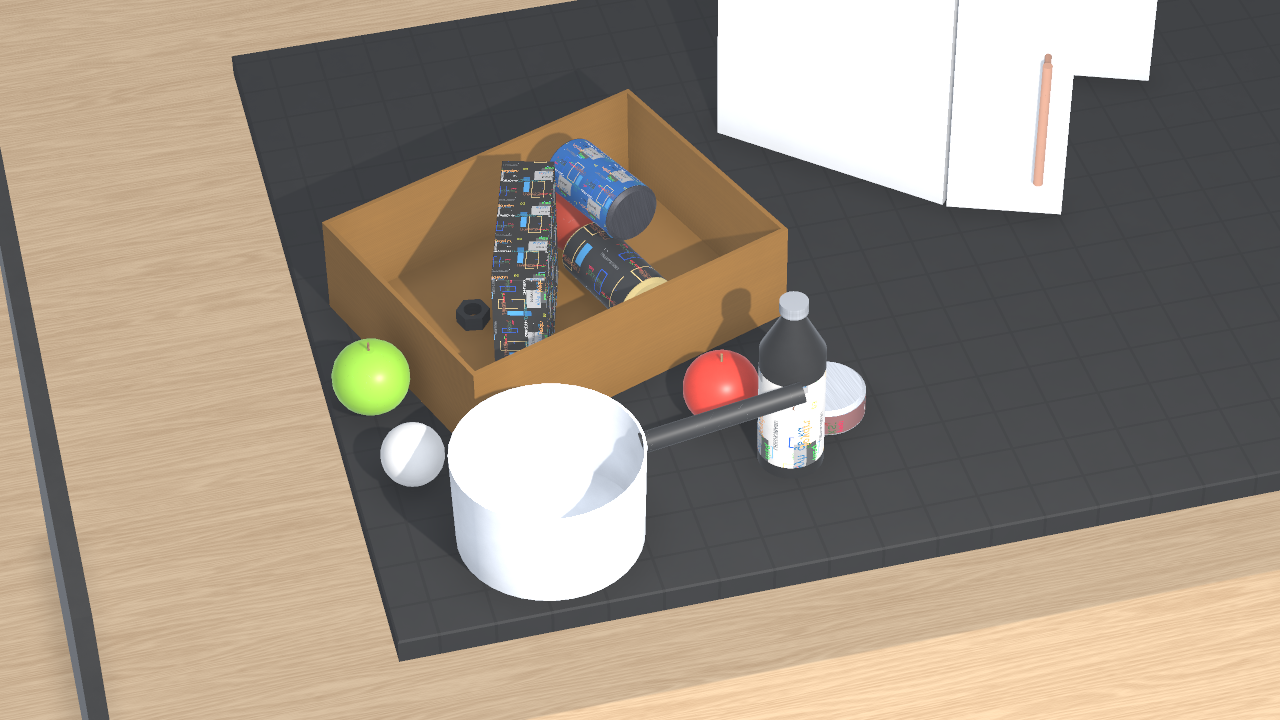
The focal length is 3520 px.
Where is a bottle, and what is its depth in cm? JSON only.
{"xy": [784, 366], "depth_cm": 355.6}
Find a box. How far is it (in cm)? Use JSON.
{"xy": [524, 257], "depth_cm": 366.9}
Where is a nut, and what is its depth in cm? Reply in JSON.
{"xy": [472, 314], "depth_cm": 384.8}
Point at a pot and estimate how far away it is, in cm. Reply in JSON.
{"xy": [564, 484], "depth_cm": 364.8}
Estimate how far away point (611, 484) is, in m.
3.648
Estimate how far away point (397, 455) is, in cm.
361.1
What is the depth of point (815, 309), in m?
3.852
